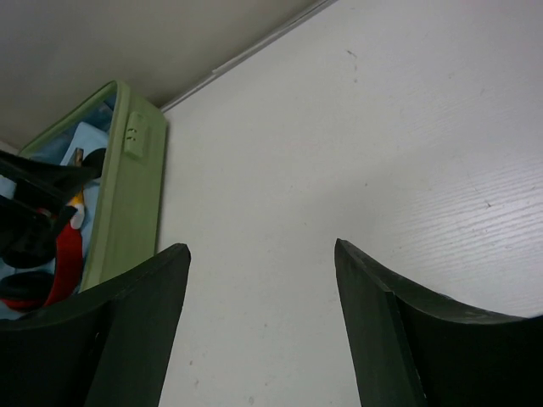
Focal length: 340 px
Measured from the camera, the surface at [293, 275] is 0.400 m away.
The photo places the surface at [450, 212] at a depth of 0.326 m.
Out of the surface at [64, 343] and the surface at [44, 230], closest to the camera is the surface at [64, 343].
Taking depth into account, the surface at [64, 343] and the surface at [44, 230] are 0.386 m apart.
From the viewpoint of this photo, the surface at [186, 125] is 0.636 m away.
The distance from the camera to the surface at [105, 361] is 0.076 m.
